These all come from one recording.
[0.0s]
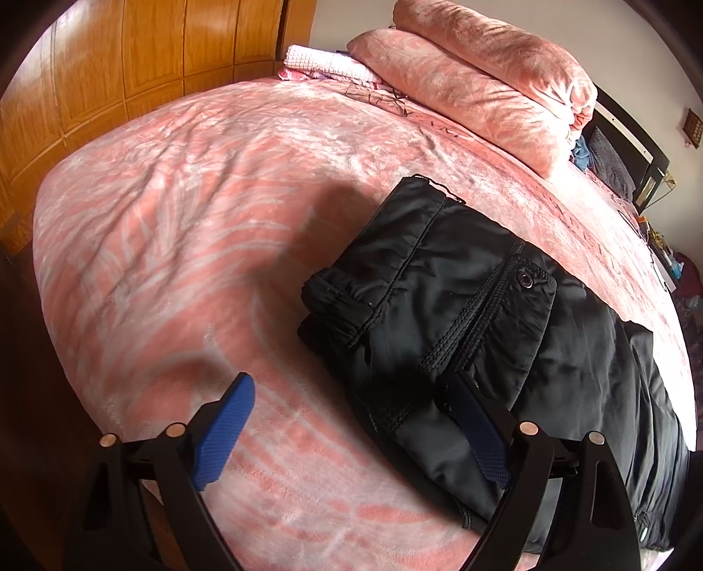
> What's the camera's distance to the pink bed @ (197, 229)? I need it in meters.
0.172 metres
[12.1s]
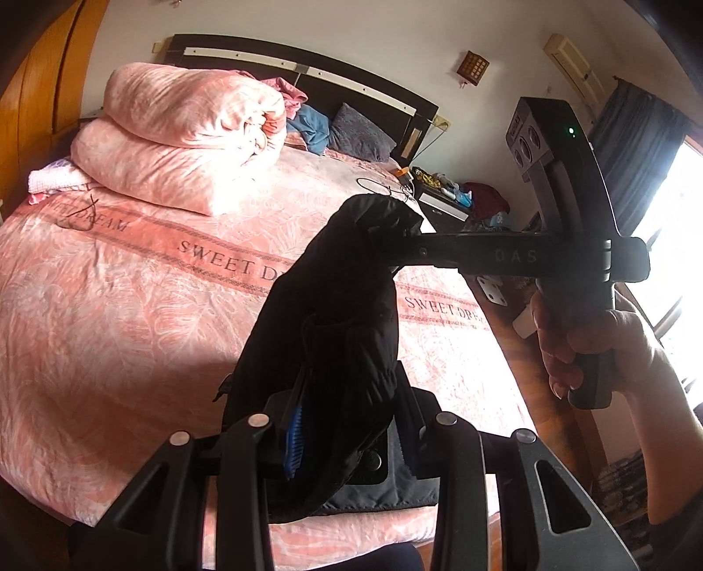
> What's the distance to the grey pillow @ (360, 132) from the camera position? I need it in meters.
1.432 metres
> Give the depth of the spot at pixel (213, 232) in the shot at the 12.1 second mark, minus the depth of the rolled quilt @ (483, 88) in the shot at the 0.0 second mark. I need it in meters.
0.183 metres
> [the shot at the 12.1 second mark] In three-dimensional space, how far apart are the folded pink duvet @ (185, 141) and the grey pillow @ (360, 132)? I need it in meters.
1.224 metres
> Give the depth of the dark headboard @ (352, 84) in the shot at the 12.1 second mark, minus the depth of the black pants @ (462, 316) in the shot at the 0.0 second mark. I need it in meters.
1.211 metres
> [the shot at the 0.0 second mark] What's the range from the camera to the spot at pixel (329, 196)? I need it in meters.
0.219 metres
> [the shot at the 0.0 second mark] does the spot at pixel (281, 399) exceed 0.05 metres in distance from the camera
yes
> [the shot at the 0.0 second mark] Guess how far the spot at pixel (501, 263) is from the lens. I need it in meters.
0.150 metres
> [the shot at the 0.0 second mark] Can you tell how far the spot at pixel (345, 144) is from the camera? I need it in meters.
0.289 metres
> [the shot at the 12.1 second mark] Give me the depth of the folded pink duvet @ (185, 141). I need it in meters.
0.495 metres
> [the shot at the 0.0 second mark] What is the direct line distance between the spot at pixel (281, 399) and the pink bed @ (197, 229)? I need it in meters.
0.138 metres
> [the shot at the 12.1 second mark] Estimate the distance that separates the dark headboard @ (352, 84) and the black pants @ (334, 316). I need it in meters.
1.858 metres
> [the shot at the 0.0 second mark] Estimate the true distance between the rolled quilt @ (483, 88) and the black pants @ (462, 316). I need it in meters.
0.603 metres
